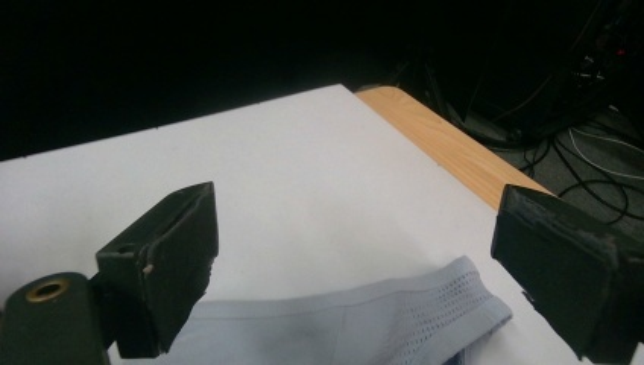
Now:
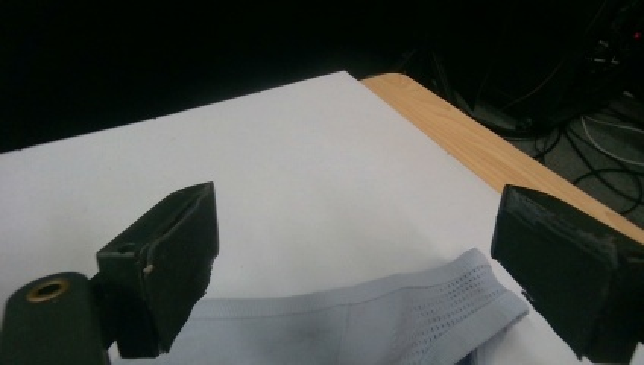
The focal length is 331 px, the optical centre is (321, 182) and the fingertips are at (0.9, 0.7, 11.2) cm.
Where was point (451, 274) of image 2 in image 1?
[441, 280]
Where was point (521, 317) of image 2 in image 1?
[506, 321]
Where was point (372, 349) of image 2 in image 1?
[366, 348]
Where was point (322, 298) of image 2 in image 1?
[320, 300]
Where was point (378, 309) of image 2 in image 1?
[373, 311]
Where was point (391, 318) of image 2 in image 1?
[384, 320]
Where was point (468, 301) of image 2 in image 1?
[457, 305]
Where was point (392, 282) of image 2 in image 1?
[386, 286]
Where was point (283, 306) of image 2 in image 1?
[282, 307]
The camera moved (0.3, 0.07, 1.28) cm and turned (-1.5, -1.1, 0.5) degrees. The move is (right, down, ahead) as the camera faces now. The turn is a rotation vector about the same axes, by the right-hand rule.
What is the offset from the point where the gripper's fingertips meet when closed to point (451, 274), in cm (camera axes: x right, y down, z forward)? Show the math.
Same point in image 1: (441, 280)
Lens distortion: small
With the camera's turn undone = (441, 280) rotated by (1.5, 1.1, -0.5) degrees = (448, 270)
Shift in y = 270 - 274 = -4 px, too small to triangulate
Depth by eye ≈ 20.6 cm
Right of the camera = (x - centre x) · depth / focal length = (451 - 321) · 20.6 / 331 = 8.1 cm
Down from the camera = (y - centre y) · depth / focal length = (274 - 182) · 20.6 / 331 = 5.7 cm
Offset = (right, down, depth) - fingertips = (8.1, 5.7, 20.6) - (0.9, 0.7, 11.2) = (7.2, 5.0, 9.4) cm
Between the fingers? no
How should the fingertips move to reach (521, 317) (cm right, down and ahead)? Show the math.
Same point in image 1: (506, 321)
Lens distortion: small
With the camera's turn undone = (506, 321) rotated by (1.5, 1.1, -0.5) degrees = (514, 311)
Shift in x = 514 - 521 = -7 px, too small to triangulate
Depth by eye ≈ 19.0 cm
Right of the camera = (x - centre x) · depth / focal length = (521 - 321) · 19.0 / 331 = 11.5 cm
Down from the camera = (y - centre y) · depth / focal length = (317 - 182) · 19.0 / 331 = 7.7 cm
Offset = (right, down, depth) - fingertips = (11.5, 7.7, 19.0) - (0.9, 0.7, 11.2) = (10.6, 7.0, 7.8) cm
Between the fingers? no
